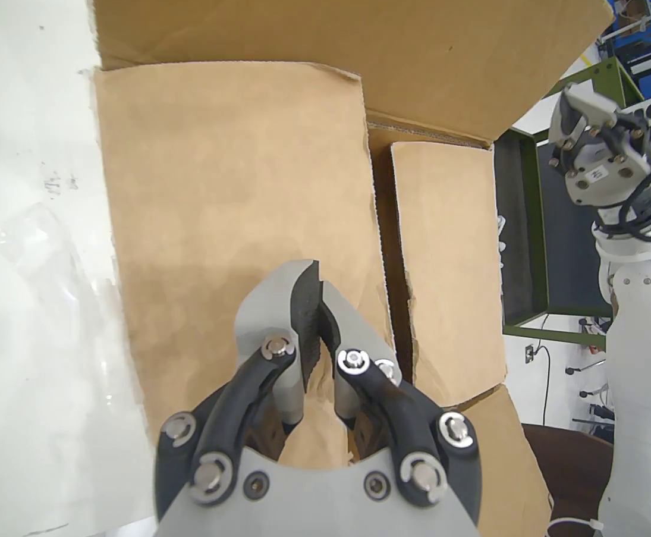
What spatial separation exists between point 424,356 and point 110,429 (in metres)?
0.282

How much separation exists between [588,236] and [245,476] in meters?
1.210

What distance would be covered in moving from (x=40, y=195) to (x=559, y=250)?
1320 mm

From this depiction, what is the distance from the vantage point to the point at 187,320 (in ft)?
0.421

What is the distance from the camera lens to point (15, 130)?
0.694 feet

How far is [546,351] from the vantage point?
206.8 cm

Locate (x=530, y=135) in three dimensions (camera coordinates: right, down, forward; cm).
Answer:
(72.0, -47.0, 99.8)

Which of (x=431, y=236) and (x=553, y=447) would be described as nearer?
(x=431, y=236)

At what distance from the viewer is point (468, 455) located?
0.208 ft

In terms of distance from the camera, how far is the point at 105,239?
0.243 meters

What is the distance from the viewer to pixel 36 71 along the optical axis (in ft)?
0.719

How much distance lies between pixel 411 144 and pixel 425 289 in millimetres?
108

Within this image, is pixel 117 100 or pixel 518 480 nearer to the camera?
pixel 117 100

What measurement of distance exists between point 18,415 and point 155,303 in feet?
0.716

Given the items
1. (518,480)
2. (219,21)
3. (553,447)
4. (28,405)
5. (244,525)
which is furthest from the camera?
(553,447)

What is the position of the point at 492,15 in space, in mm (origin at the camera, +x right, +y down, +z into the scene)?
(92, -140, 154)

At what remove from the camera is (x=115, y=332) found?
243 mm

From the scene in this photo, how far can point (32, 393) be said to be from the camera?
0.208 m

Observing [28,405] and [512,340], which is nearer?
[28,405]

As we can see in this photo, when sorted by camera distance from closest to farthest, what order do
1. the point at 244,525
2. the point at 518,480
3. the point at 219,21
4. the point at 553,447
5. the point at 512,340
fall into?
the point at 244,525
the point at 219,21
the point at 518,480
the point at 553,447
the point at 512,340

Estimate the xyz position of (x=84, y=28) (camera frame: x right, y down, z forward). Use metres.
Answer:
(-0.217, -0.218, 0.238)

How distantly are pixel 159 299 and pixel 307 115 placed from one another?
0.118m

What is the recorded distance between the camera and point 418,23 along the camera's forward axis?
5.80 inches
